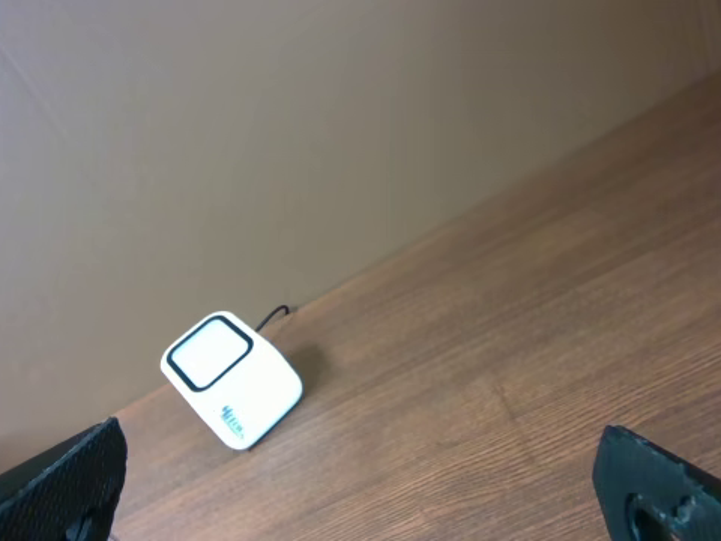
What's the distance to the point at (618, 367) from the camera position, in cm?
31.1 cm
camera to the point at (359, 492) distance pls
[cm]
33.5 cm
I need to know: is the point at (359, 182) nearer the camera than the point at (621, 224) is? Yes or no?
no
